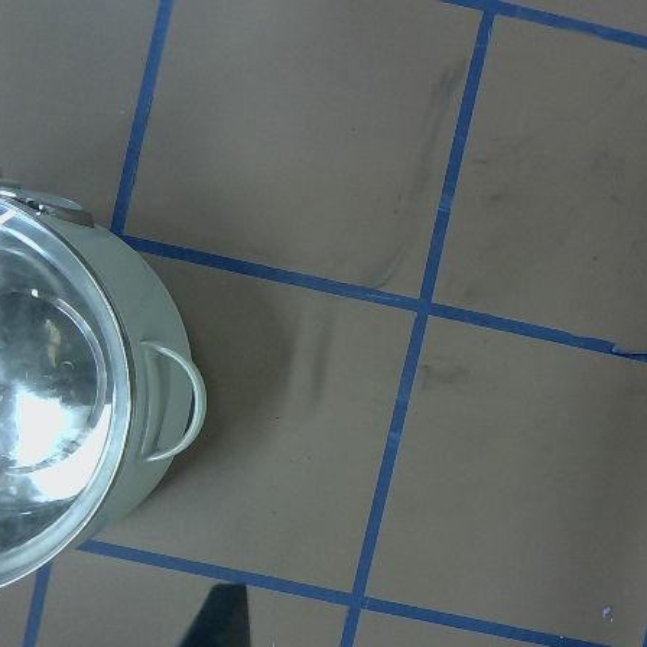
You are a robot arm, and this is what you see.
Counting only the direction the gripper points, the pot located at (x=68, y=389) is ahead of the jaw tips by 0.298m.
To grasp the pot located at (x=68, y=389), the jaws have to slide left.
